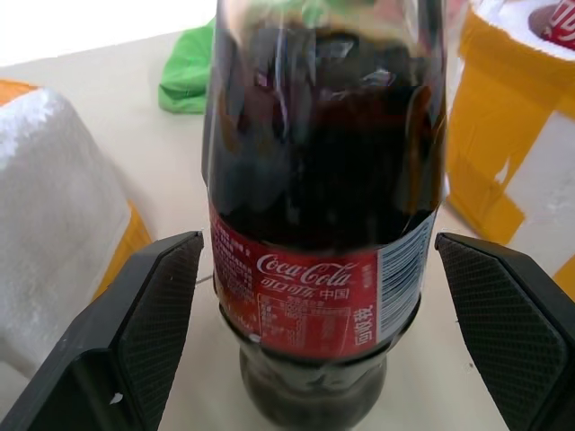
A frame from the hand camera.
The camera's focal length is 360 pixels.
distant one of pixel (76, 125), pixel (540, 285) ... pixel (76, 125)
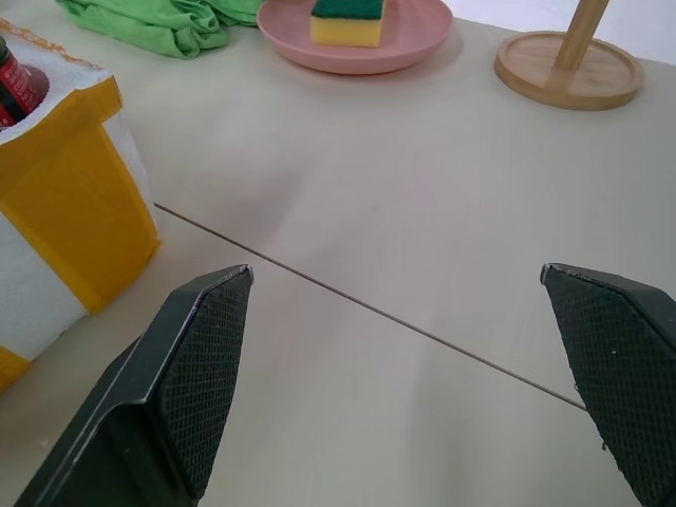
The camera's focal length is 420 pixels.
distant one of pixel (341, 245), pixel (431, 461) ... pixel (341, 245)
